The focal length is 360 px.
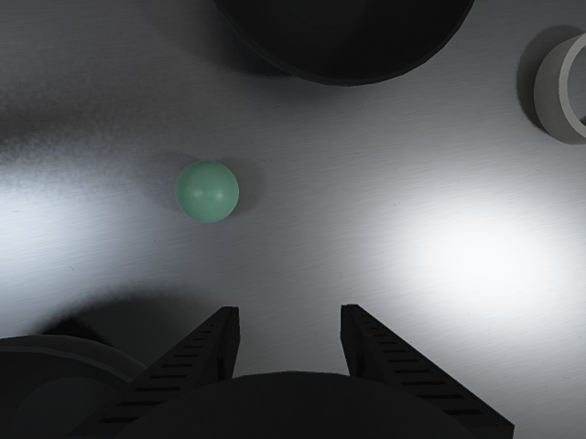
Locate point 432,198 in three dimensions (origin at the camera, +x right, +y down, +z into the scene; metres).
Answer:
(0.117, -0.018, 0.304)

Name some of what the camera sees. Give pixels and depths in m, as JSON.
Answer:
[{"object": "ball", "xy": [207, 191], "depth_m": 0.229}]

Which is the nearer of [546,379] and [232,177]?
[232,177]

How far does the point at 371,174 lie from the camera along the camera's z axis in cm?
29.2

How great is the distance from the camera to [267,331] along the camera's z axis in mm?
289

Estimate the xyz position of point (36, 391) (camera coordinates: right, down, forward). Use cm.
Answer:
(-18.4, 12.3, 25.9)

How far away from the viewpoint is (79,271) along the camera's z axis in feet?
0.854

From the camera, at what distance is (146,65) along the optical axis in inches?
10.05

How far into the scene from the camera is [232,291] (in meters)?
0.281

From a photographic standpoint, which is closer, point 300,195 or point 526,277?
point 300,195

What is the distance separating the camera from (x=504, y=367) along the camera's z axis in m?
0.332

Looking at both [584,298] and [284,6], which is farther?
[584,298]

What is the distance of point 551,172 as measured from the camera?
0.322 metres

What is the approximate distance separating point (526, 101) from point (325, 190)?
19.2 centimetres

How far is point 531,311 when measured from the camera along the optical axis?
0.332m

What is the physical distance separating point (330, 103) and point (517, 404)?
0.325 metres

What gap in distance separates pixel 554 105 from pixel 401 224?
157mm

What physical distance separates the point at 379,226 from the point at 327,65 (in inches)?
5.15
